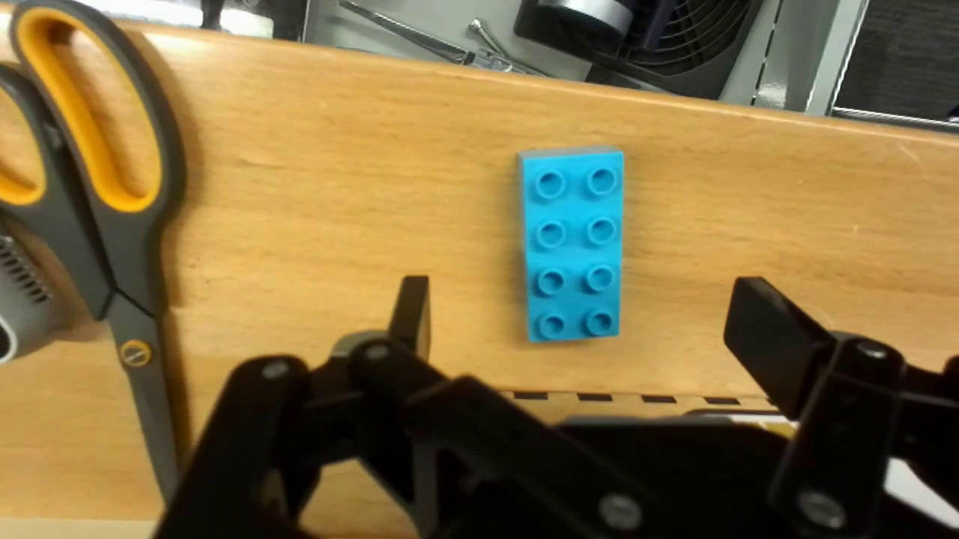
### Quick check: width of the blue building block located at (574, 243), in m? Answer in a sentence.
The physical width of the blue building block located at (574, 243) comes out to 0.037 meters.

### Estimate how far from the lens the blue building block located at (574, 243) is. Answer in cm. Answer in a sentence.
The blue building block located at (574, 243) is at a depth of 20.8 centimeters.

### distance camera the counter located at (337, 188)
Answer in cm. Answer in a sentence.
The counter located at (337, 188) is at a depth of 21.7 centimeters.

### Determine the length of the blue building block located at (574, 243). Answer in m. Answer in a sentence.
Taking its longest dimension, the blue building block located at (574, 243) measures about 0.076 meters.

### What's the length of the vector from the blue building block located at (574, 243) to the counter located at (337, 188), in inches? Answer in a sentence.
Between the blue building block located at (574, 243) and the counter located at (337, 188), the distance is 3.7 inches.

